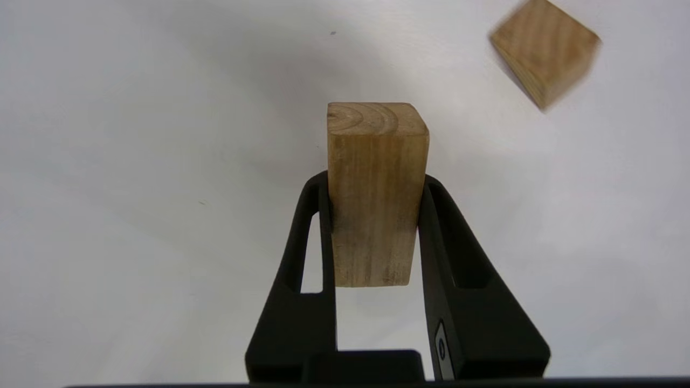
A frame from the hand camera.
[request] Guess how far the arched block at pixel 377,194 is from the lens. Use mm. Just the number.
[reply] 107
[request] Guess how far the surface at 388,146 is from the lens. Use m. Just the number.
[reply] 0.100
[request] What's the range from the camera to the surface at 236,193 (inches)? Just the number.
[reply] 7.1
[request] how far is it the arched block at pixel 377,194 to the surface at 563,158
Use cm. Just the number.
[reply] 13.2
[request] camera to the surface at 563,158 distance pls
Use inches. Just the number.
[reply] 7.2
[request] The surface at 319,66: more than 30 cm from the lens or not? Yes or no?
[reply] no
